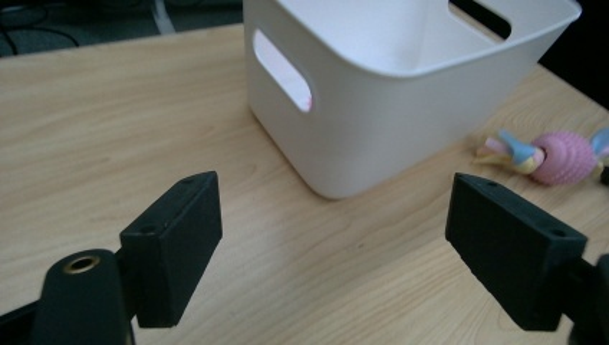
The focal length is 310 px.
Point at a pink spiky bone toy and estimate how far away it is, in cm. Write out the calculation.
Position in the image: (560, 158)
Endpoints: (541, 135), (542, 182)
Span in the image = sqrt((542 - 541)**2 + (182 - 135)**2) = 47 px
Real span ~ 5.0 cm
Distance from the camera = focal length * real span / span in the image = 310 * 5.0 / 47 = 33.0 cm
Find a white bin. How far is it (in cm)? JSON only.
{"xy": [379, 78], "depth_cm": 16.6}
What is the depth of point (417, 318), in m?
0.24
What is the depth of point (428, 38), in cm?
39.2
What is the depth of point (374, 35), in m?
0.39
